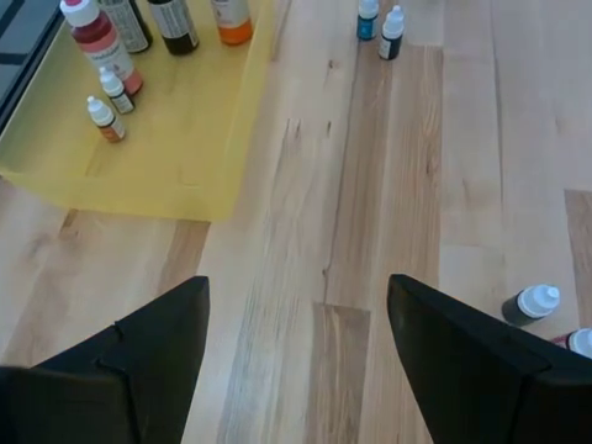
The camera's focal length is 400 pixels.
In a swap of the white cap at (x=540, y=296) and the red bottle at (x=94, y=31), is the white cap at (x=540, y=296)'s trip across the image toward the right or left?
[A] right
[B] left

[B] left

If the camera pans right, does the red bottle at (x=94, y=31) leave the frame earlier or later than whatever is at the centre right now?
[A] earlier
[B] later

[A] earlier

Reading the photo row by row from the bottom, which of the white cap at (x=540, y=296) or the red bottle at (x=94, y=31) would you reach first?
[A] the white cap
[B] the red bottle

[A] the white cap

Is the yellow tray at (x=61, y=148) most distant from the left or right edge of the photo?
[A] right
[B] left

[A] right

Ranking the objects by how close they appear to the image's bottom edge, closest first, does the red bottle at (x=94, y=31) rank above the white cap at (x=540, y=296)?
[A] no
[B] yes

[A] no

